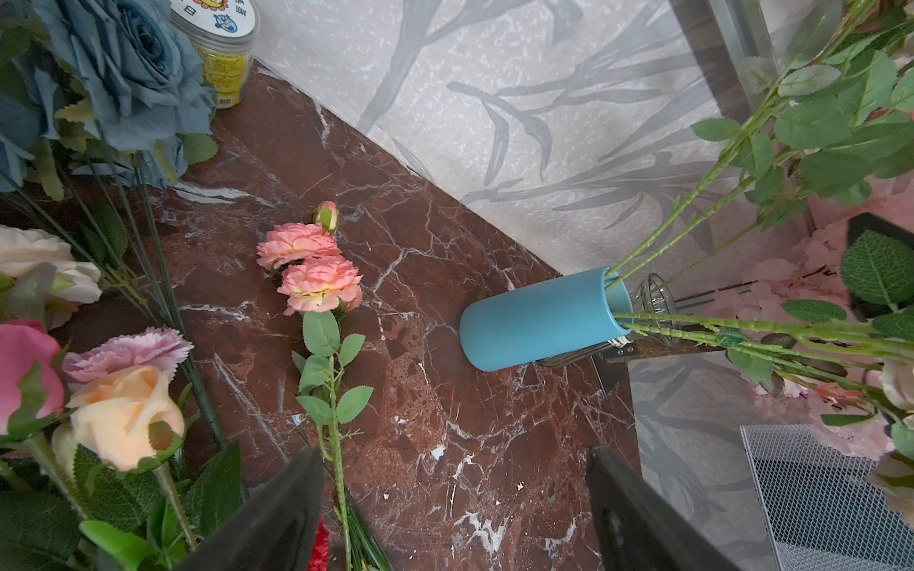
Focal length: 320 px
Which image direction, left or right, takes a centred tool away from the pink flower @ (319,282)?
right

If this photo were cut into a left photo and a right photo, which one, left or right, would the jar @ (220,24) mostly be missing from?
right

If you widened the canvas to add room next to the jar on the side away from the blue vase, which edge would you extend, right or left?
left

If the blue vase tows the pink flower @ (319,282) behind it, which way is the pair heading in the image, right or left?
right

